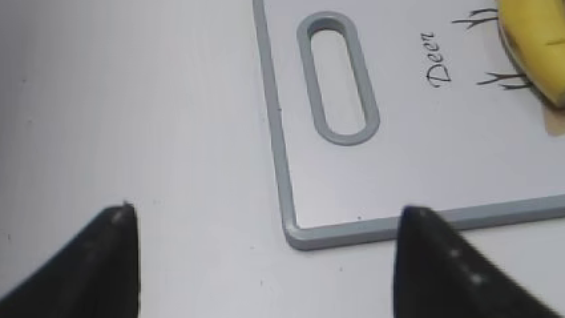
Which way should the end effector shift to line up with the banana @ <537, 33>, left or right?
Right
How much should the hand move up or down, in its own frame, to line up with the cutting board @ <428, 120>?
86 mm down
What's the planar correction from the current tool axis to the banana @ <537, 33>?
165 mm right, 38 mm down
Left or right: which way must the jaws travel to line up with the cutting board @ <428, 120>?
Right
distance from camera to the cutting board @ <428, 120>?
~391 mm
